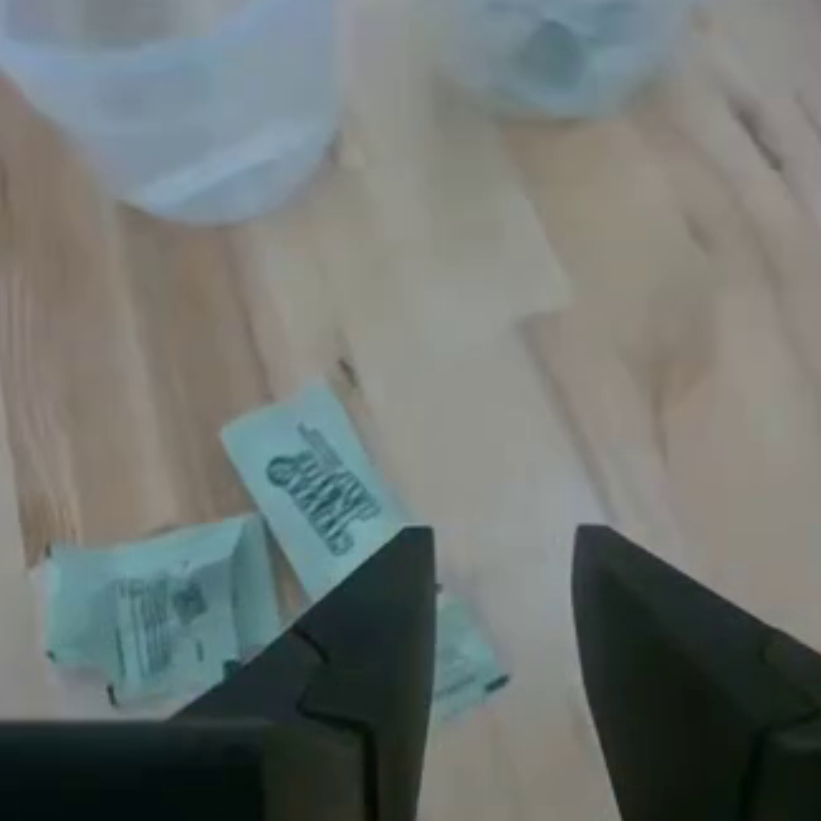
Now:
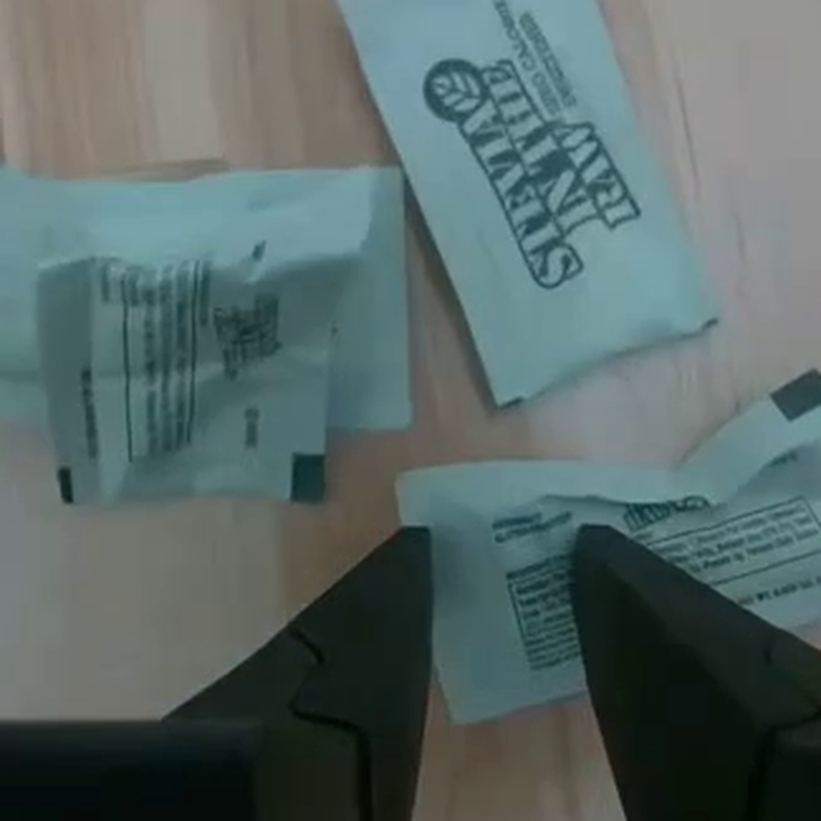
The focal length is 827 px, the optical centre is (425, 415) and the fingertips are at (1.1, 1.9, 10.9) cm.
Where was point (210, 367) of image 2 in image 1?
[174, 621]
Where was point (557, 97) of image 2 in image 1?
[333, 463]
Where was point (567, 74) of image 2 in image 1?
[337, 452]
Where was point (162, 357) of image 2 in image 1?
[151, 619]
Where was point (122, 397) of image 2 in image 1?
[135, 643]
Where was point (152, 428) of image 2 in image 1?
[151, 657]
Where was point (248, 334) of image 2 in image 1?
[189, 602]
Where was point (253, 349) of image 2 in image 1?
[193, 609]
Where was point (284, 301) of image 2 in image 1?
[202, 584]
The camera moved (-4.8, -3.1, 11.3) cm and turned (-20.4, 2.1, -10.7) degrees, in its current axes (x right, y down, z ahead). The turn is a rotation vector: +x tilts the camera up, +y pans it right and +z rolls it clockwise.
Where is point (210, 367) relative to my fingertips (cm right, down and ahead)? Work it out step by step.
Match in image 1: (174, 621)
Lens distortion: small
With the camera's turn undone = (174, 621) rotated by (20.4, -2.1, 10.7) degrees = (138, 271)
Parallax in y = 271 - 367 = -96 px
Pixels from centre = 271 - 415 = -144 px
Depth = (focal length × move down - pixels from centre × move ahead) / parallax = (827 × (-3.1) - (-144) × 11.3) / (-96) = (-2563.7 - (-1627.2)) / (-96) = -936.5 / (-96) = 9.8 cm
Right of the camera = (x - centre x) × depth / focal length = (210 - 425) × 9.8 / 827 = -2.5 cm
Down from the camera = (y - centre y) × depth / focal length = (367 - 415) × 9.8 / 827 = -0.6 cm
From the fingertips = (right, down, depth) - fingertips = (-2.5, -0.6, 9.8) - (1.1, 1.9, 10.9) = (-3.6, -2.5, -1.1) cm
Between the fingers? no
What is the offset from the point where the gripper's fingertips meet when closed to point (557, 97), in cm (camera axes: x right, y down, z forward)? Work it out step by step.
Match in image 1: (333, 463)
Lens distortion: small
With the camera's turn undone = (333, 463) rotated by (20.4, -2.1, 10.7) degrees = (318, 140)
Parallax in x = 318 - 557 = -239 px
Pixels from centre = 318 - 425 = -107 px
Depth = (focal length × move right - pixels from centre × move ahead) / parallax = (827 × (-4.8) - (-107) × 11.3) / (-239) = (-3969.6 - (-1209.1)) / (-239) = -2760.5 / (-239) = 11.6 cm
Right of the camera = (x - centre x) × depth / focal length = (557 - 425) × 11.6 / 827 = 1.9 cm
Down from the camera = (y - centre y) × depth / focal length = (97 - 415) × 11.6 / 827 = -4.5 cm
From the fingertips = (right, down, depth) - fingertips = (1.9, -4.5, 11.6) - (1.1, 1.9, 10.9) = (0.8, -6.4, 0.7) cm
Between the fingers? no
